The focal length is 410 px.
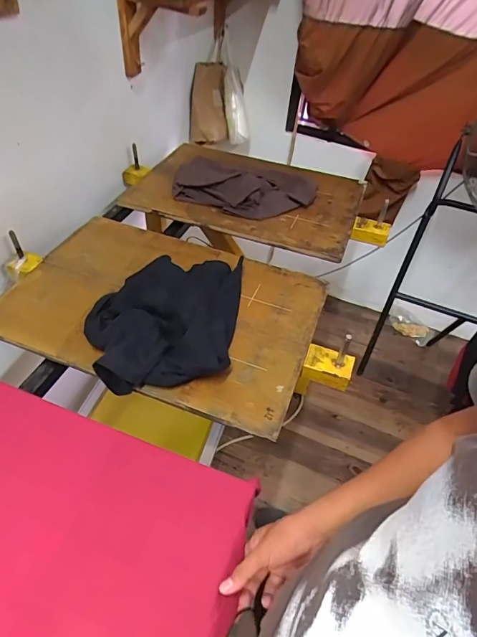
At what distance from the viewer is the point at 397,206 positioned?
5.395ft

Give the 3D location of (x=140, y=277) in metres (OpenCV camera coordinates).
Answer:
(-0.183, -0.076, 0.769)

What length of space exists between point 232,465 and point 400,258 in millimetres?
1048

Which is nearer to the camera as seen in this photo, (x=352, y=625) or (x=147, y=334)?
(x=352, y=625)

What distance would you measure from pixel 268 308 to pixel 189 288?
169 millimetres

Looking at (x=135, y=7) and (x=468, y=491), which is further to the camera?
(x=135, y=7)

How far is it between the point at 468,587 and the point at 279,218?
90.6cm

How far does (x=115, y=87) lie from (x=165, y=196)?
30.3 cm

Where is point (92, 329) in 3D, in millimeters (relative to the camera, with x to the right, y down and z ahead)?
(-268, 20, 752)

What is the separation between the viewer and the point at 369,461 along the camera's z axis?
4.995ft

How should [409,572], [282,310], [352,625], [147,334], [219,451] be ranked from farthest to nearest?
[219,451] → [282,310] → [147,334] → [352,625] → [409,572]

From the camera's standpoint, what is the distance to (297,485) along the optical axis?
144.4 cm

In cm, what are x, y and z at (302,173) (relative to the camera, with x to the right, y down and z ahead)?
(17.6, -39.5, 112.2)

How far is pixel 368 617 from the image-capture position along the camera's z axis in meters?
0.285

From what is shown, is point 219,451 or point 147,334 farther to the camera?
point 219,451

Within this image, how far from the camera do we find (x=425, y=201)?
1637mm

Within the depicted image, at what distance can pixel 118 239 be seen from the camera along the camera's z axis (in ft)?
3.138

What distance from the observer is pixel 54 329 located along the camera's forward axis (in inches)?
30.55

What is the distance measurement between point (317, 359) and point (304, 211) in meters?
0.450

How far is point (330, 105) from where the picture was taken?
137.7 centimetres

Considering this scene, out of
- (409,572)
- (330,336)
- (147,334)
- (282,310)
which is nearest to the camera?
(409,572)

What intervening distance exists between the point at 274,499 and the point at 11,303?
1.045 m

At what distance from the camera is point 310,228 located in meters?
1.031
